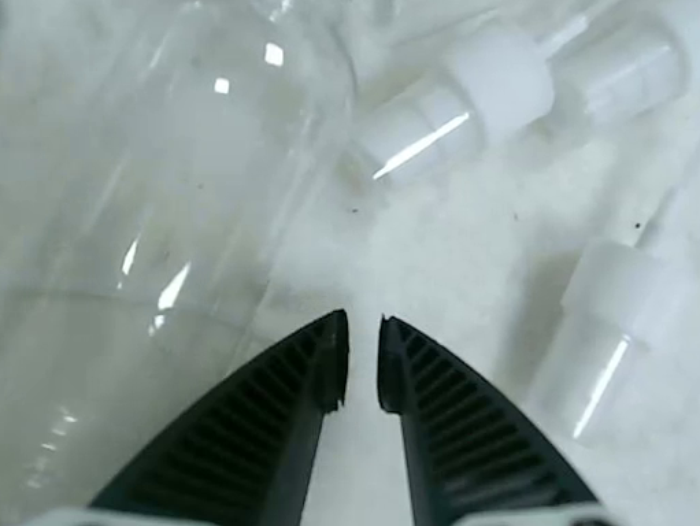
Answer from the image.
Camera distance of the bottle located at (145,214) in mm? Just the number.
138
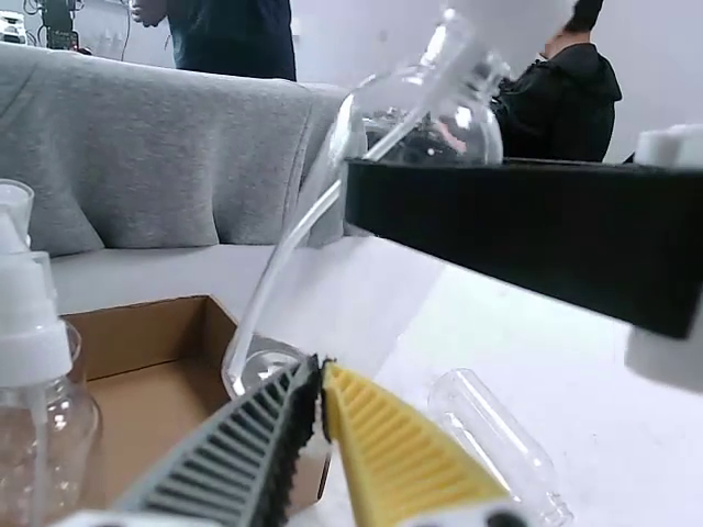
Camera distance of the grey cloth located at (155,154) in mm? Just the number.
439
